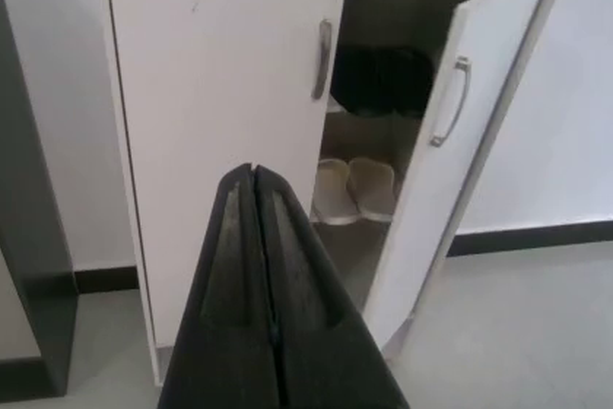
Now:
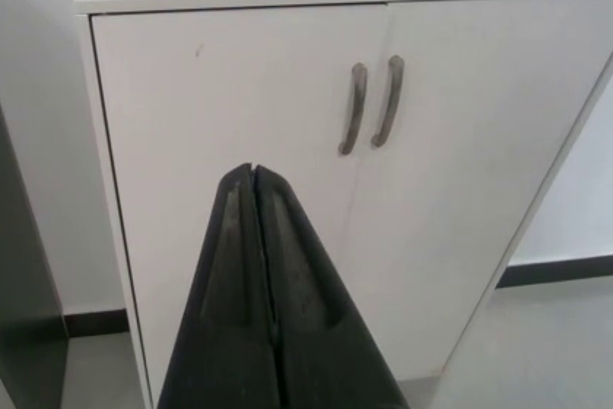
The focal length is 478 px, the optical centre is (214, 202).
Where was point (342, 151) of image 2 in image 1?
[314, 96]
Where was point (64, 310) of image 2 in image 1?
[75, 267]
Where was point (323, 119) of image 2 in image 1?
[297, 68]
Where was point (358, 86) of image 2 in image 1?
[324, 40]
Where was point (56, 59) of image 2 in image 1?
[72, 30]
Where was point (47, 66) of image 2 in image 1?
[64, 37]
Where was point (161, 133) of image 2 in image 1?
[163, 78]
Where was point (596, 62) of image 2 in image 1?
[523, 22]
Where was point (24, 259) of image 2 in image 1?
[41, 211]
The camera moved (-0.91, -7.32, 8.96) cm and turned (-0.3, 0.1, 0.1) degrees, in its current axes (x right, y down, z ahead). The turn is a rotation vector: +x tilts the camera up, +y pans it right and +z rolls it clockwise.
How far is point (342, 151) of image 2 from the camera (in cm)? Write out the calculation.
In image 1: (314, 96)
Lens distortion: small
Corrected for the turn = (314, 96) rotated by (0.3, -0.1, -0.1) degrees = (313, 93)
Shift in y = 93 - 151 = -58 px
Pixels from centre = 93 - 202 = -109 px
Depth = (focal length * move down - pixels from centre * move ahead) / shift = (478 * (-7.32) - (-109) * 8.96) / (-58) = (-3498.96 - (-976.64)) / (-58) = -2522.32 / (-58) = 43.5 cm
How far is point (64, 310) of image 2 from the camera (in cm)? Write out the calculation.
In image 1: (75, 267)
Lens distortion: small
Corrected for the turn = (75, 267) rotated by (0.3, -0.1, -0.1) degrees = (74, 265)
Shift in y = 265 - 310 = -45 px
Pixels from centre = 265 - 202 = 63 px
Depth = (focal length * move down - pixels from centre * move ahead) / shift = (478 * (-7.32) - 63 * 8.96) / (-45) = (-3498.96 - 564.48) / (-45) = -4063.44 / (-45) = 90.3 cm
